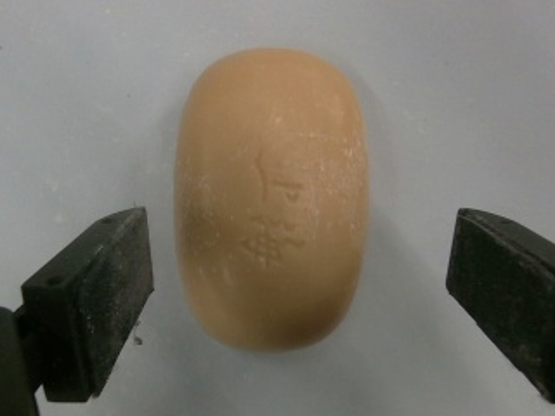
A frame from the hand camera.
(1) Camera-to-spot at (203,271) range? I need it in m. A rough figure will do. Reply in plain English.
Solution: From the lens, the spot at (203,271) is about 0.11 meters away.
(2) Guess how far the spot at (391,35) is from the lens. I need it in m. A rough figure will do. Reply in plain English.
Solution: In camera coordinates, the spot at (391,35) has a depth of 0.12 meters.
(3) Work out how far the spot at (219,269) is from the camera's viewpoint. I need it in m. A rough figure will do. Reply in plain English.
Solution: The distance between the lens and the spot at (219,269) is 0.10 meters.
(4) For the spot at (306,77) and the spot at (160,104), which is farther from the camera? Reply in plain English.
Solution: Between the spot at (160,104) and the spot at (306,77), the one that lies farther from the camera is the spot at (160,104).
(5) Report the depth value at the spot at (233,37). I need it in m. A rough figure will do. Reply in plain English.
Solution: The range from the camera to the spot at (233,37) is 0.12 meters.
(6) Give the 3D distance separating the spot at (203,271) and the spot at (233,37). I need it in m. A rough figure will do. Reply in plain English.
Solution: From the spot at (203,271) to the spot at (233,37) it is 0.08 meters.
